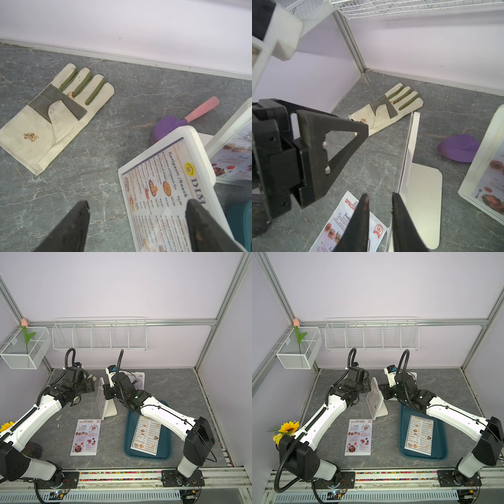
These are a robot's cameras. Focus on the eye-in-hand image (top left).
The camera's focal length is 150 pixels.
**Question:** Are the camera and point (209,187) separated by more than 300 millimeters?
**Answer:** no

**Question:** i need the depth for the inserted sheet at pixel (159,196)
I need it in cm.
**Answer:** It's about 21.1 centimeters away.

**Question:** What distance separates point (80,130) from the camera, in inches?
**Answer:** It's about 14.1 inches away.

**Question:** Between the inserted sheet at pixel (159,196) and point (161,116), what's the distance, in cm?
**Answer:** Around 22.5 centimeters, point to point.

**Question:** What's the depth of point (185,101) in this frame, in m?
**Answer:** It's about 0.424 meters away.

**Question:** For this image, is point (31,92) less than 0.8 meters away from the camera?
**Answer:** yes

